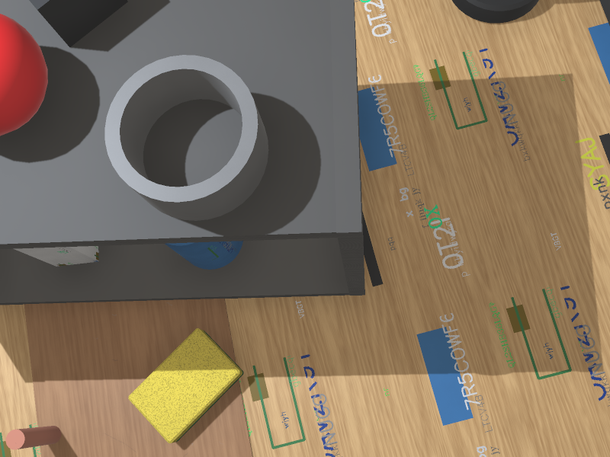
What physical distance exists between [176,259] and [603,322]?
0.443m

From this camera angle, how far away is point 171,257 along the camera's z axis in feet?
2.570

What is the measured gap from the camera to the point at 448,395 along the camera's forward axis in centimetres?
74.4

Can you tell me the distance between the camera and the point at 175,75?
465 mm

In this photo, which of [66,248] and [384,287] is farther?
[384,287]

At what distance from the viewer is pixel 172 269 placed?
78.0cm

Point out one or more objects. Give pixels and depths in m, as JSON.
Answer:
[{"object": "sponge", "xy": [185, 385], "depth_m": 0.740}]

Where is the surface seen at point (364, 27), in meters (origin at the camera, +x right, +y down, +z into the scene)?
(0.067, -0.228, 0.840)

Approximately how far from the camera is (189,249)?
2.184 feet

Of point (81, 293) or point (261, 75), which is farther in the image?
point (81, 293)

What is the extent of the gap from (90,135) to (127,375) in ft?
1.141

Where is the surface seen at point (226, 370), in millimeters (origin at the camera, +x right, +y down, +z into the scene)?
(-78, 142, 740)

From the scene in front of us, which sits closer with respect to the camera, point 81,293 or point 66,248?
point 66,248

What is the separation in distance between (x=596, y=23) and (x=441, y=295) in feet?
1.155

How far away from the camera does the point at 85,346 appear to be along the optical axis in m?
0.784

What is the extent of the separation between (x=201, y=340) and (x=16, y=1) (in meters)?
0.367

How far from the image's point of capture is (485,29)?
827 millimetres

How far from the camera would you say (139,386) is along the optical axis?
0.745 meters
